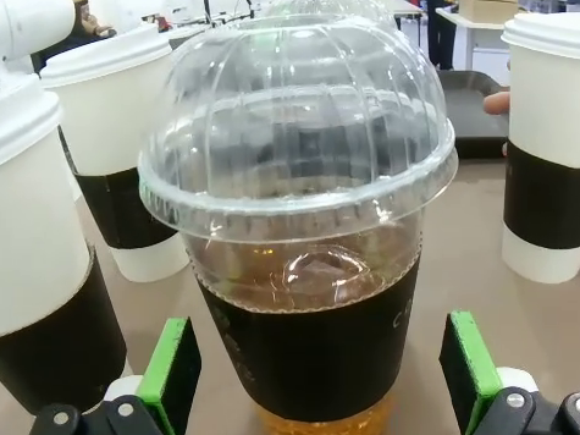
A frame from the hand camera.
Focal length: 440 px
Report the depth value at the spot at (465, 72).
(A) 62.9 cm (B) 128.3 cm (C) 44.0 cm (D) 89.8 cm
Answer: A
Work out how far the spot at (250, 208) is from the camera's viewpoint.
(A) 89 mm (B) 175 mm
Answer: A
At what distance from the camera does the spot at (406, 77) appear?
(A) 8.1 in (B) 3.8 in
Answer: B
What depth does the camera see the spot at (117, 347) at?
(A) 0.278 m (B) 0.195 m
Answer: B
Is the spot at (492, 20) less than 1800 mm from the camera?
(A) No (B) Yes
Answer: B
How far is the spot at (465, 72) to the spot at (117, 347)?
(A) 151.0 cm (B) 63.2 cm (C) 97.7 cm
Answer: B
